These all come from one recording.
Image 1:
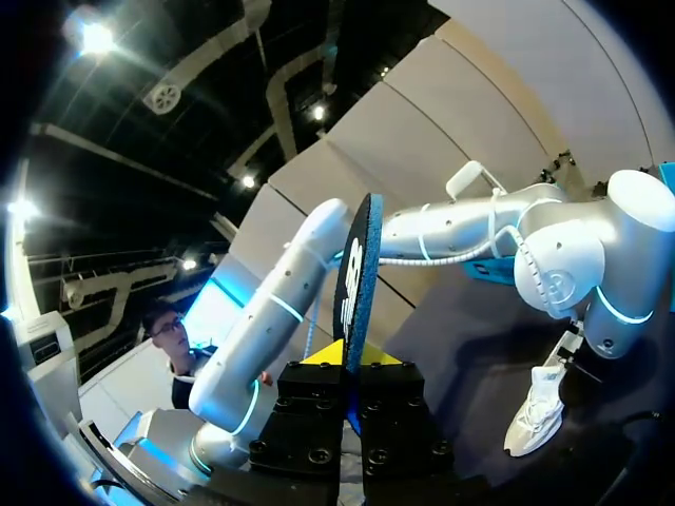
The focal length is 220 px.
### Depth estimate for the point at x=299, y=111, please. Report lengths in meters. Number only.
4.84

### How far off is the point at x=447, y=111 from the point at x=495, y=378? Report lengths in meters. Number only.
2.12

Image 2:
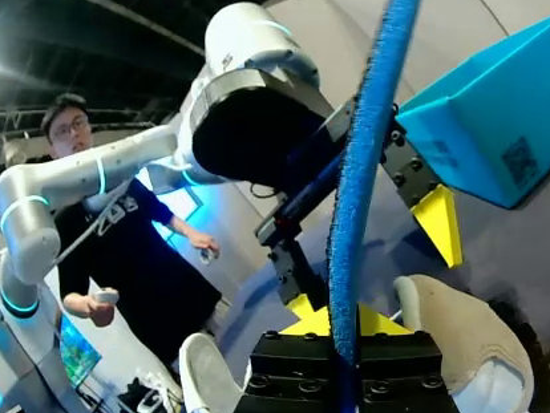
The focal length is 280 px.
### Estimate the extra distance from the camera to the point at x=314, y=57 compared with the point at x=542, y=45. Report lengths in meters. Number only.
1.34

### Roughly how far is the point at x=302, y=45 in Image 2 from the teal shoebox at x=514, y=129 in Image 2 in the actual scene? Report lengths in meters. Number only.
1.58

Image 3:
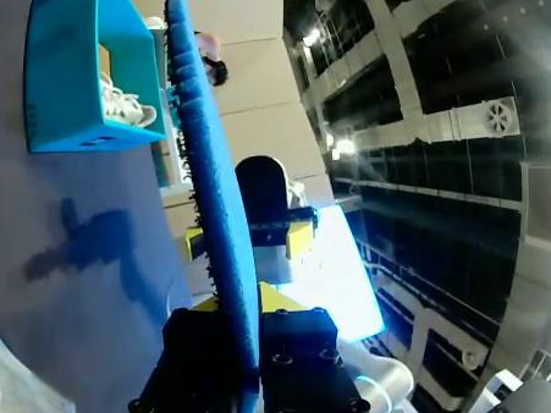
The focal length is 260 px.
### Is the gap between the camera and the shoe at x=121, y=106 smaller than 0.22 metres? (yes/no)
no

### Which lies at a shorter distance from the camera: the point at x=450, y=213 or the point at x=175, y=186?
point at x=175, y=186

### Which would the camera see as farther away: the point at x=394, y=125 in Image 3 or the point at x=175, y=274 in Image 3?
point at x=394, y=125 in Image 3

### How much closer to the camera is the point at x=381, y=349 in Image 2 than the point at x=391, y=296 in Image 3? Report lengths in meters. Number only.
5.61

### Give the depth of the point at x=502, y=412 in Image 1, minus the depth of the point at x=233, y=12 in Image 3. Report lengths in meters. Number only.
-1.64

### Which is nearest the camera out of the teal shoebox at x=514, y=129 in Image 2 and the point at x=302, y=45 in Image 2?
teal shoebox at x=514, y=129 in Image 2

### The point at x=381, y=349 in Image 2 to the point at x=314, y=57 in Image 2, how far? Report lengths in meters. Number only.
1.72

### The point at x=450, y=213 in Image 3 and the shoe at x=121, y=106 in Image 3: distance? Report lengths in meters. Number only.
4.94

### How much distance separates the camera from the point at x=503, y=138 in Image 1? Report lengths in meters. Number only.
1.56

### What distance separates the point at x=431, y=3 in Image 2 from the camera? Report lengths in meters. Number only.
1.23

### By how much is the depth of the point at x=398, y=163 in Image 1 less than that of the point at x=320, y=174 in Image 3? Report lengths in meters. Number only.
0.49

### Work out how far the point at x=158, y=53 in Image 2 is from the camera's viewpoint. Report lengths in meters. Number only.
4.93

